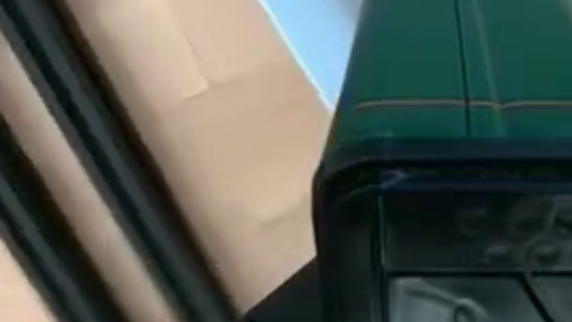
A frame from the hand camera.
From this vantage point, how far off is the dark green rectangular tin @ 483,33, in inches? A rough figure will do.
About 3 inches.
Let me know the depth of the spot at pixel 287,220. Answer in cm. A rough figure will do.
About 32 centimetres.
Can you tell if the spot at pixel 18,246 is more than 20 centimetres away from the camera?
Yes.
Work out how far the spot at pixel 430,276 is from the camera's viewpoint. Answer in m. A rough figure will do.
About 0.06 metres.
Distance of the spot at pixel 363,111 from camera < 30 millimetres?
No.
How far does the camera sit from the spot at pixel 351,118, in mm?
About 64 millimetres.
